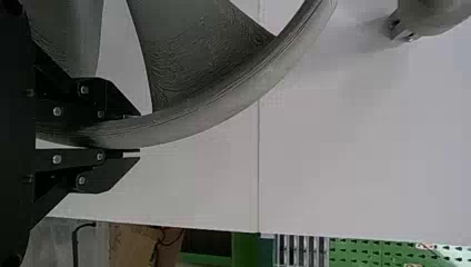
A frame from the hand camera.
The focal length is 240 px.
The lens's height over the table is 0.355 m.
